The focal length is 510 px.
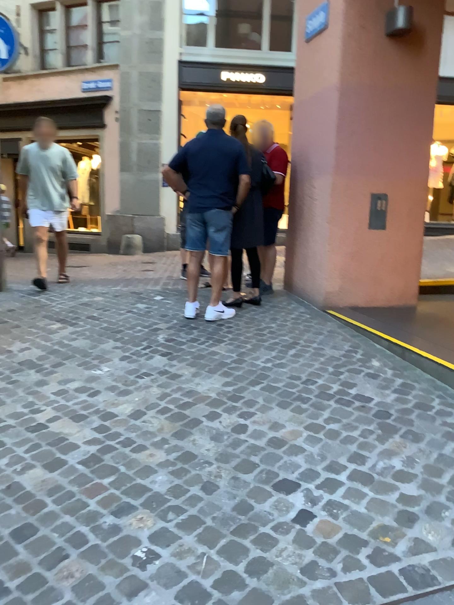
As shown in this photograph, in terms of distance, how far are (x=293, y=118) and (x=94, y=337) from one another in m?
2.70

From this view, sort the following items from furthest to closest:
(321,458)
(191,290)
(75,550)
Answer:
1. (191,290)
2. (321,458)
3. (75,550)

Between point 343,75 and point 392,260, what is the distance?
1.61m

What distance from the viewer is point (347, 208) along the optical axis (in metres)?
4.33

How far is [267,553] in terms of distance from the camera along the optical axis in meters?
1.64

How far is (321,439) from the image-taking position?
230 centimetres

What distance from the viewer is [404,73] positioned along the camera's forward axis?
4227mm

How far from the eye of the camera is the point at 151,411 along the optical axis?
8.67 ft

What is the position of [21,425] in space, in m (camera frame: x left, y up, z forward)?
(1.04, -0.66, 2.56)

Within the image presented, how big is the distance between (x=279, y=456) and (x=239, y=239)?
2631 millimetres

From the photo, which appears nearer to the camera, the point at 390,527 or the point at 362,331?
the point at 390,527

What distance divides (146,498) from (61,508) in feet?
1.05

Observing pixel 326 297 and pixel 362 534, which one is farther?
pixel 326 297

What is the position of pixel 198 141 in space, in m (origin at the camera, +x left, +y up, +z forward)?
(0.22, 1.23, 4.02)

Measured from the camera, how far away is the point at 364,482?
198 cm

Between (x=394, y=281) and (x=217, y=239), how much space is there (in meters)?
1.64

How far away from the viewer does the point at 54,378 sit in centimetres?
312

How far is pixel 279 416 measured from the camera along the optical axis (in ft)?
8.31

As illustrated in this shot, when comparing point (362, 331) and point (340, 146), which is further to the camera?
point (340, 146)

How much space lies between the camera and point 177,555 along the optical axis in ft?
5.42

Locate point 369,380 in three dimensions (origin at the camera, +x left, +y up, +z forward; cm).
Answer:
(-82, -48, 289)

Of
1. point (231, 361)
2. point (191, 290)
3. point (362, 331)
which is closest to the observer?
point (231, 361)

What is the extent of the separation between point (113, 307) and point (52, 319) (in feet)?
1.80
